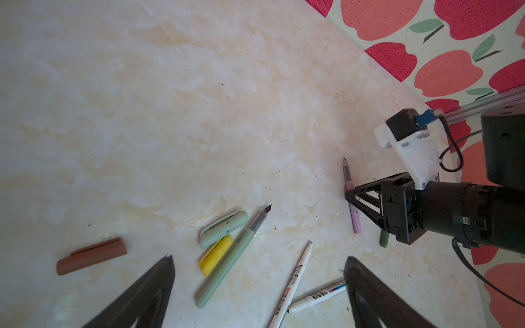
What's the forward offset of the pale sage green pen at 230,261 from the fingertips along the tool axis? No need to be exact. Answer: 0.07 meters
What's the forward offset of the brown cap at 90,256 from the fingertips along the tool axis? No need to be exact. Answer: 0.04 meters
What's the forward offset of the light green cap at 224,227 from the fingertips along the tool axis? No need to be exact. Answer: 0.09 meters
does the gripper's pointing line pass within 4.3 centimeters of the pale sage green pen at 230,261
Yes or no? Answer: no
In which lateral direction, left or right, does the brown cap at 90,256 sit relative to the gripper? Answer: left
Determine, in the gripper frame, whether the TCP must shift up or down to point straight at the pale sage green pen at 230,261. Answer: down
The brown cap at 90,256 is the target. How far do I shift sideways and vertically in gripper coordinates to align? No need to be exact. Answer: 0.13 meters to the left, 0.04 meters down
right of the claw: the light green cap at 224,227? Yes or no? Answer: no
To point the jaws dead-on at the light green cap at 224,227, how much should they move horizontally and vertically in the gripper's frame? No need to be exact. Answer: 0.03 meters to the left, 0.06 meters down
